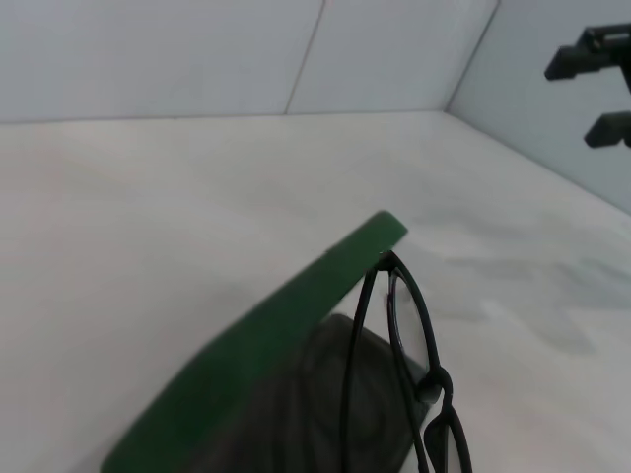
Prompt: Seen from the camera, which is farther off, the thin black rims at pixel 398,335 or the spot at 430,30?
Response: It's the spot at 430,30.

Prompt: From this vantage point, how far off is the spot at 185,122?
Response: 49.6 cm.

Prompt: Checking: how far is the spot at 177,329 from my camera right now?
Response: Roughly 28.3 cm.

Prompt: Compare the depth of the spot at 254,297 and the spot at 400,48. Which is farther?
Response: That would be the spot at 400,48.

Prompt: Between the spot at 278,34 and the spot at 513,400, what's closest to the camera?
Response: The spot at 513,400 is closest.

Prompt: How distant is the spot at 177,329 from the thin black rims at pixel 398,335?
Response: About 13.1 cm.

